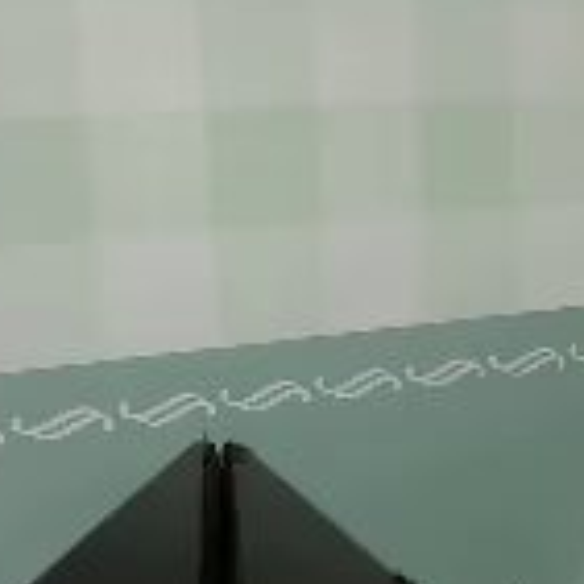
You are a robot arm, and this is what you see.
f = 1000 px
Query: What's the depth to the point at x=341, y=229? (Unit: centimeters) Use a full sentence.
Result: The distance from the camera to the point at x=341, y=229 is 34.5 centimetres.
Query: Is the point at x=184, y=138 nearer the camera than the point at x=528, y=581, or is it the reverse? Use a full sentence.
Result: Looking at the point at x=184, y=138 and the point at x=528, y=581, what sits nearer the lens is the point at x=184, y=138.
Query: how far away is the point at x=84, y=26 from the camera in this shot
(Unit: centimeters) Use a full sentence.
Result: The range from the camera to the point at x=84, y=26 is 30.9 centimetres.
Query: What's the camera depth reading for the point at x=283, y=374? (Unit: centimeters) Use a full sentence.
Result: Relative to the camera, the point at x=283, y=374 sits at a depth of 34.1 centimetres.
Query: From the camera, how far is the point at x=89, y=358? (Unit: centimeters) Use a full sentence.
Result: The depth of the point at x=89, y=358 is 31.5 centimetres.
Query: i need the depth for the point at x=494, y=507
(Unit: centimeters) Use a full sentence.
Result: The estimated depth of the point at x=494, y=507 from the camera is 37.5 centimetres.
